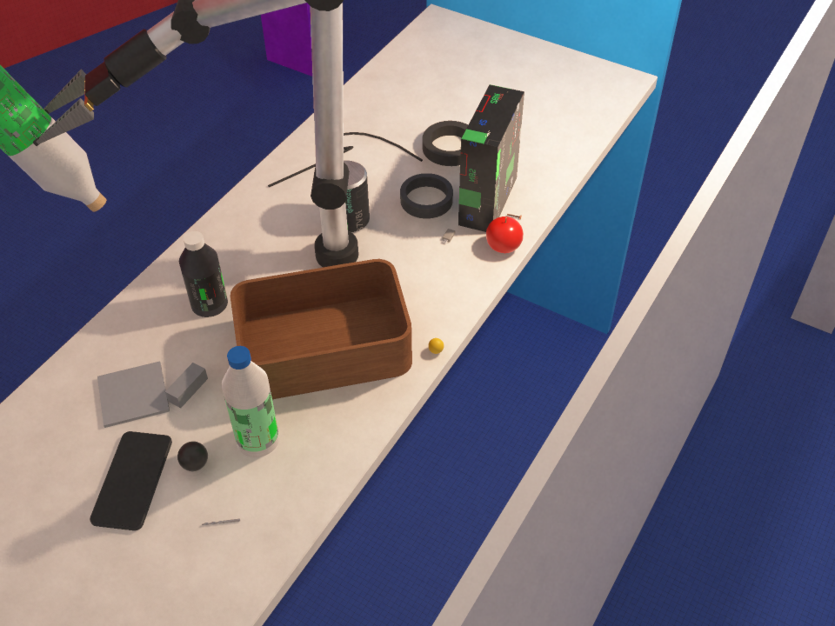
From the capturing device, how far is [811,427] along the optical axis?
2.450 metres

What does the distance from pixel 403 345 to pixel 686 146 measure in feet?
6.561

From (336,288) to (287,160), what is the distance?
0.388 meters

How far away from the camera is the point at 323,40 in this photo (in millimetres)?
1349

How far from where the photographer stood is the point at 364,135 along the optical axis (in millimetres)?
1913

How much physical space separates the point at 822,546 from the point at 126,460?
63.05 inches

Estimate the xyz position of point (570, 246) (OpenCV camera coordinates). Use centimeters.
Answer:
(38.9, -16.9, 250.4)

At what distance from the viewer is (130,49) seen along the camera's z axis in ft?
4.798

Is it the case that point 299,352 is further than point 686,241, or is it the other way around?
point 299,352

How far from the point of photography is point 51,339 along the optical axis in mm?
2655

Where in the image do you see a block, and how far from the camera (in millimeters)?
(186, 385), 1486 millimeters

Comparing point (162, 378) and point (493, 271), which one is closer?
point (162, 378)

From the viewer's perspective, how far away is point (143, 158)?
3148mm

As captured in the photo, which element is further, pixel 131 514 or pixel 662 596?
pixel 662 596

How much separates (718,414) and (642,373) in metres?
1.407

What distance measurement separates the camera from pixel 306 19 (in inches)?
128.20

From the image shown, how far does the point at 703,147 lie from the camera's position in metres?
3.165

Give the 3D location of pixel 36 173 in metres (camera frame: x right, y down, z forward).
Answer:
(-0.585, -0.214, 1.511)
